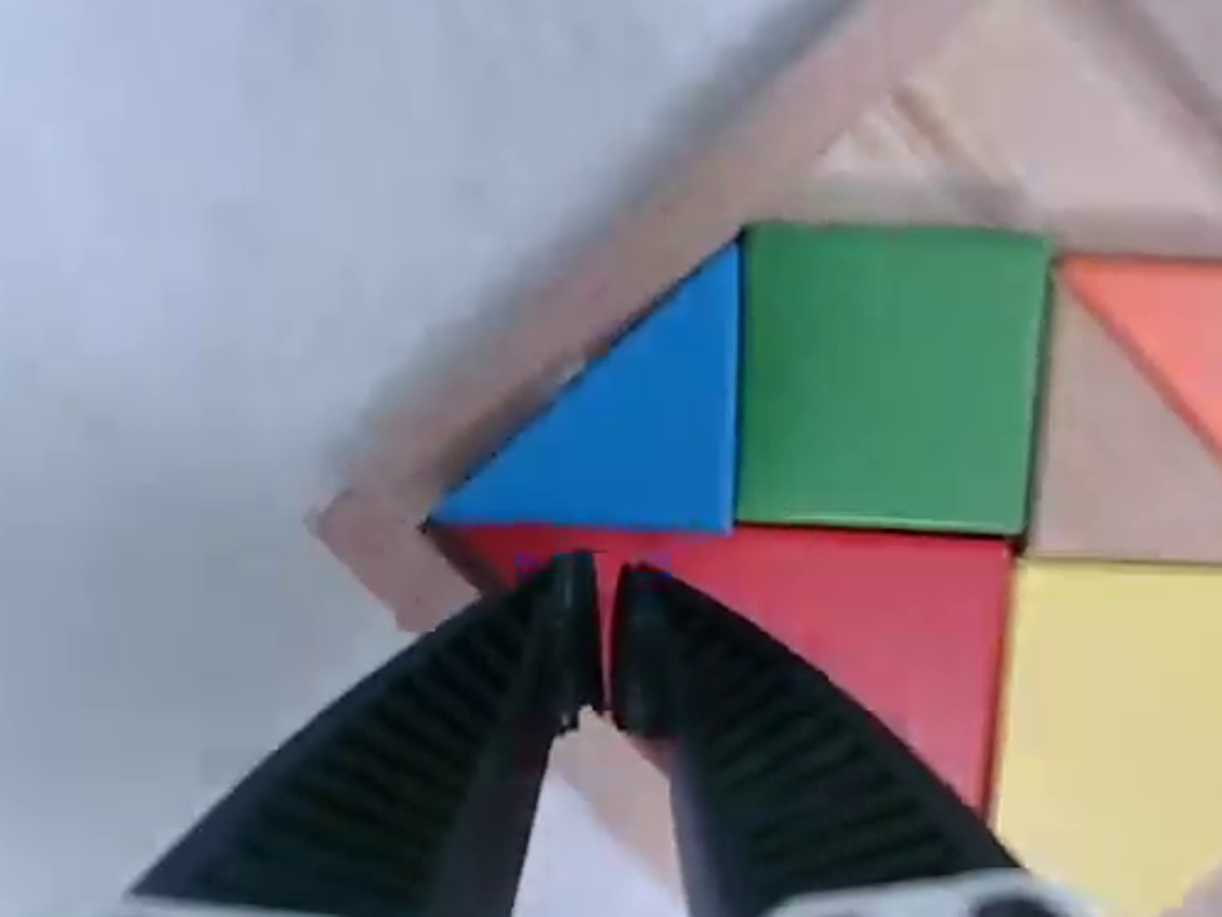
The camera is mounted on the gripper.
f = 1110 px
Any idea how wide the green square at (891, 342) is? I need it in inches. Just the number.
1.3
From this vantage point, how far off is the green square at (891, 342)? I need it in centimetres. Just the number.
12.6
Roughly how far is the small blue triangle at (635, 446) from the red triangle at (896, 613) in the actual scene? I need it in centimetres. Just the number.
3.7
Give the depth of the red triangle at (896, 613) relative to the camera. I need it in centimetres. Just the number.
13.2
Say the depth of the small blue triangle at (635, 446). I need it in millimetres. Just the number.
129
